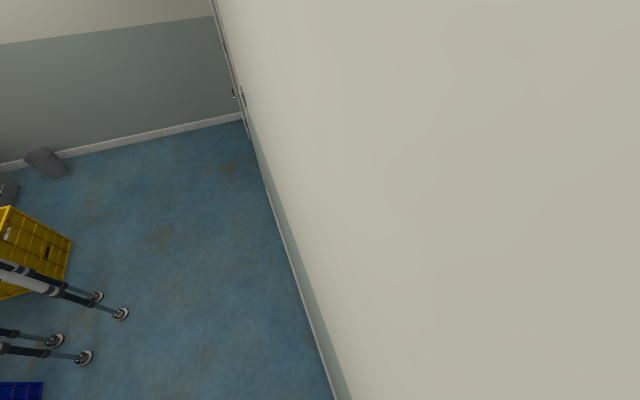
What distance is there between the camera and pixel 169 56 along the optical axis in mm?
2545

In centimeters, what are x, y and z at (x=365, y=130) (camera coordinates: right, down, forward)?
(3.1, -4.7, 17.6)

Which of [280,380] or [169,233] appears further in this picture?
[169,233]

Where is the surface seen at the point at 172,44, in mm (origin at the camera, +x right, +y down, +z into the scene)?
(-1417, -1494, 2479)

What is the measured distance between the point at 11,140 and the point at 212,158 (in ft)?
6.337

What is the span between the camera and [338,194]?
282 millimetres

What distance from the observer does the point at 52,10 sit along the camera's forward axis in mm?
2030

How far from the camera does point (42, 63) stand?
2.248 meters

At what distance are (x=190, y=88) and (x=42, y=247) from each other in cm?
195.0

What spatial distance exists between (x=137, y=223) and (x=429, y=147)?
2931 millimetres

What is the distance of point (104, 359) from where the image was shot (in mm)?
1805

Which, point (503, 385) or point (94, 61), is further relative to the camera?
point (94, 61)

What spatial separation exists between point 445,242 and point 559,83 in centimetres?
8.1

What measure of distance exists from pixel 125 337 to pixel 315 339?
54.79 inches

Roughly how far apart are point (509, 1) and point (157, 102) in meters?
3.470

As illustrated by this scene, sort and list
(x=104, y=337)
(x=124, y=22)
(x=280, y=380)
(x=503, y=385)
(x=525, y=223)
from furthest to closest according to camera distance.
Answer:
(x=124, y=22) > (x=104, y=337) > (x=280, y=380) > (x=503, y=385) > (x=525, y=223)

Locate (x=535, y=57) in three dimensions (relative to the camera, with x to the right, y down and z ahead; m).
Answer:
(0.058, -0.038, 0.069)

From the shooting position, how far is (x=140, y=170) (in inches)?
111.20

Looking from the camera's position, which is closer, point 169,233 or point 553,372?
point 553,372

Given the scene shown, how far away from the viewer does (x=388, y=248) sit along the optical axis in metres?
0.197

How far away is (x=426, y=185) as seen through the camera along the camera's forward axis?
0.130 meters

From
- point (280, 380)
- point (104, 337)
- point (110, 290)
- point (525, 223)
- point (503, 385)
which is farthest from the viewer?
point (110, 290)

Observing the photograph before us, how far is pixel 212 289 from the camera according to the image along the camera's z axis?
6.846 ft
